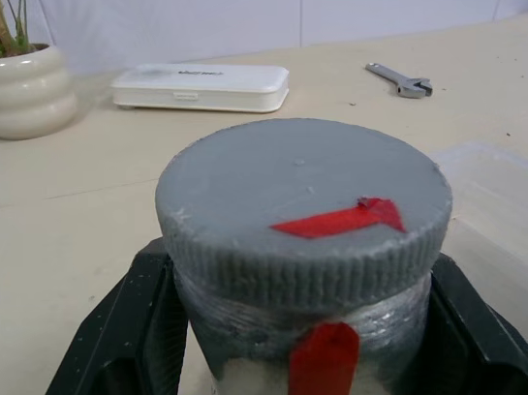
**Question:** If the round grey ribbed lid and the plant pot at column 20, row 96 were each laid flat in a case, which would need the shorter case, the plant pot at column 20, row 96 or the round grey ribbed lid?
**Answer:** the round grey ribbed lid

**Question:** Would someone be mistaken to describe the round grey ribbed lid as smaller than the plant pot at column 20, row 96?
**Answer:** no

